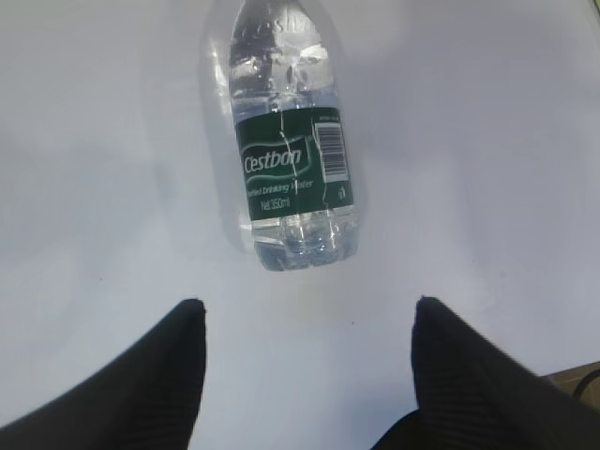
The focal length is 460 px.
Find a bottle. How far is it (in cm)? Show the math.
Location: (282, 84)
Opposite edges: (237, 140), (340, 123)
Apparent span = √((340 − 237)² + (140 − 123)²) = 104 px
Physical span ≈ 5.6 cm
Depth = focal length × physical span ÷ apparent span = 460 × 5.6 ÷ 104 = 24.8 cm
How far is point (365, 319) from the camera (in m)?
0.30
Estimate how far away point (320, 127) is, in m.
0.24
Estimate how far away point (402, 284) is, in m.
0.30
